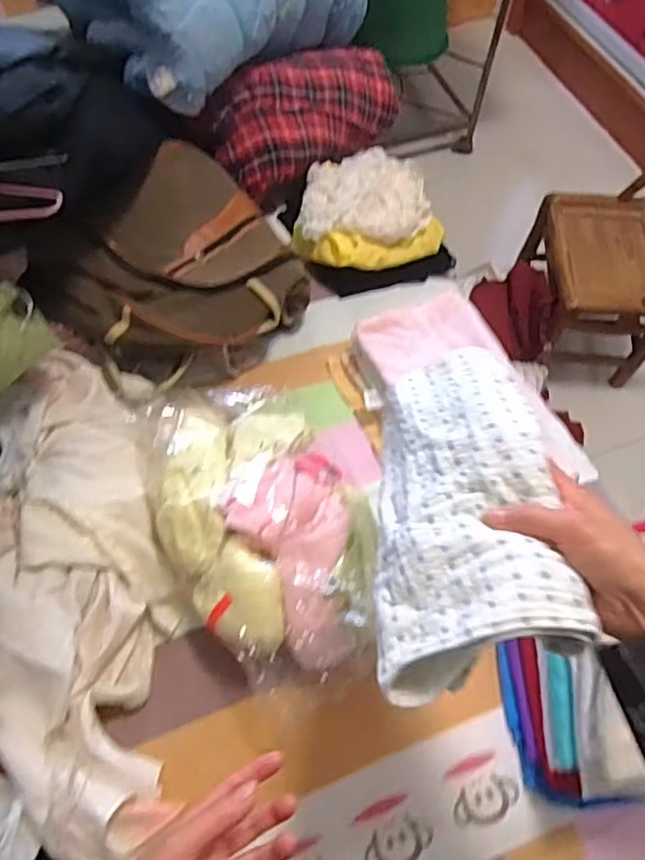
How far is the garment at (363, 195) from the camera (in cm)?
124.3
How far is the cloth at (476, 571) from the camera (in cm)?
49.8
